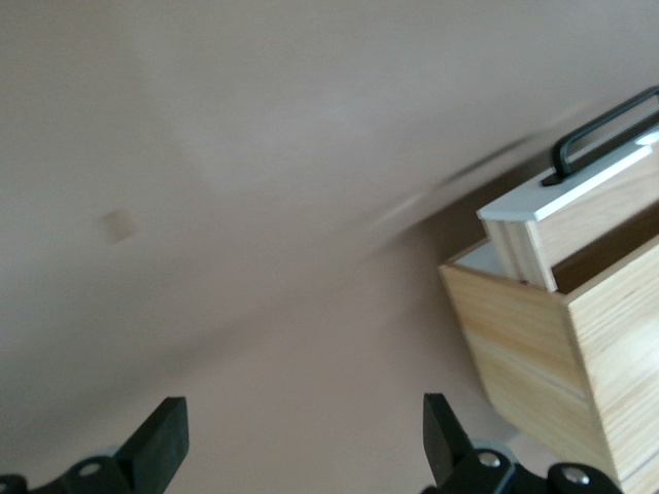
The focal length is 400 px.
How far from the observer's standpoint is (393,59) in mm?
476

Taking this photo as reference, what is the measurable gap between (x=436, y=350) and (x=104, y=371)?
409mm

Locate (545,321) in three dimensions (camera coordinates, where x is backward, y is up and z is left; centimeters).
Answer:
(-38.8, -6.9, -20.8)

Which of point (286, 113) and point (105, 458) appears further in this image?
point (286, 113)

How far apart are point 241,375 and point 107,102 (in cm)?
32.6

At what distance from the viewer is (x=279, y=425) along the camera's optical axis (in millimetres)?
497

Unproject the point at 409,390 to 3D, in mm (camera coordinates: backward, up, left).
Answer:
(-550, -192, -106)

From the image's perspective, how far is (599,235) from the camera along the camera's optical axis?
41.8 cm

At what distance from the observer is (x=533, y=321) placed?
403 mm

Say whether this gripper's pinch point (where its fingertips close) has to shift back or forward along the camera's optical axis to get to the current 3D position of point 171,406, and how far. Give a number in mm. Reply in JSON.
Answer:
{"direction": "back", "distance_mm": 24}

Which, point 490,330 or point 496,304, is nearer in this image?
point 496,304

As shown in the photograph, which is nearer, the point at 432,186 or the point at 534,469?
the point at 432,186

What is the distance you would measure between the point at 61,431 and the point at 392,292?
40.4cm

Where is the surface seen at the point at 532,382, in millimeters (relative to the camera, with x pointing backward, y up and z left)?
(-459, -152, -232)

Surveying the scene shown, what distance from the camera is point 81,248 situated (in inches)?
15.81

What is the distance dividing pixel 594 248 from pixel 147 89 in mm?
486

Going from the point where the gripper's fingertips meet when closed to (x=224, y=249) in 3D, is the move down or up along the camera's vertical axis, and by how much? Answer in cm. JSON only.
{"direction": "up", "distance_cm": 6.4}

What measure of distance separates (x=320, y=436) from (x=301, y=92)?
1.399 ft

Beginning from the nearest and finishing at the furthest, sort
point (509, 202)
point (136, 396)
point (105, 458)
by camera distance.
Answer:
point (105, 458) < point (509, 202) < point (136, 396)

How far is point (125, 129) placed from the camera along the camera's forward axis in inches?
15.70

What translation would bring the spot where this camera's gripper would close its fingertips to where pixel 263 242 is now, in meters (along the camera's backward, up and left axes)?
(-0.294, 0.073, 0.069)

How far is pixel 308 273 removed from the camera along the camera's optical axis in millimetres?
480

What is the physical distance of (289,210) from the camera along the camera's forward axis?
0.46 m

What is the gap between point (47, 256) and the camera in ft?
1.29

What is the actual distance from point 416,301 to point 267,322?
0.654 ft

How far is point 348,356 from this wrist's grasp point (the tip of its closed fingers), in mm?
358

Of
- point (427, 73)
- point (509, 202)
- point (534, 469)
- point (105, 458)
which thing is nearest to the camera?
point (105, 458)
